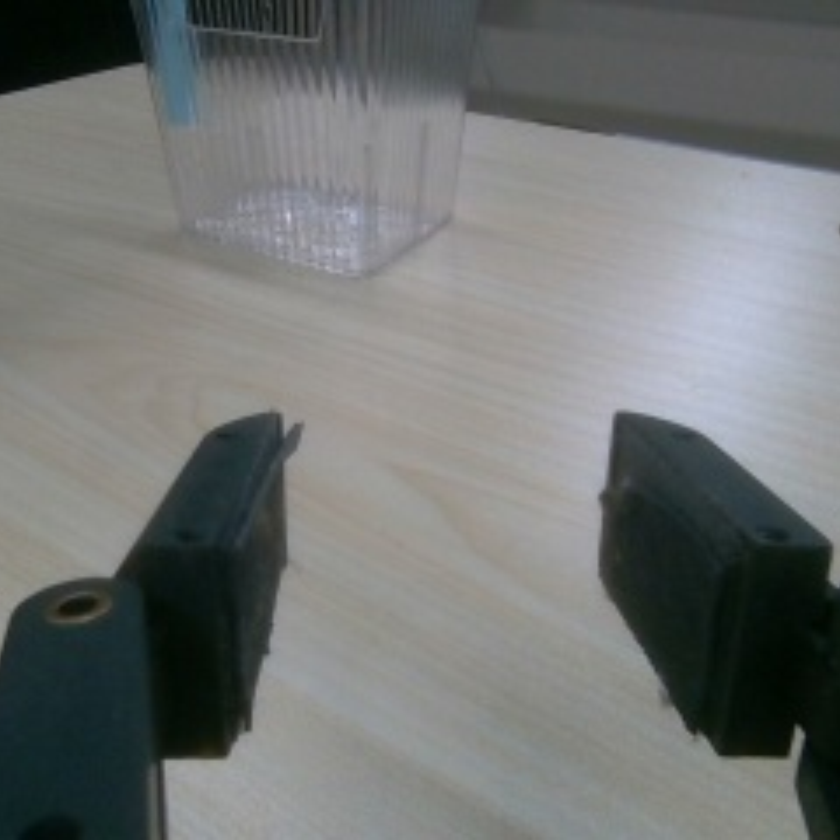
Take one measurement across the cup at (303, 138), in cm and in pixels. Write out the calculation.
True size: about 12.2 cm
Opposite edges: (162, 138), (460, 138)
Size in pixels = 460 - 162 = 298 px
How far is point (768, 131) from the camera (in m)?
1.556
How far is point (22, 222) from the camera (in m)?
0.346
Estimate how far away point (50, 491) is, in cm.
20.0
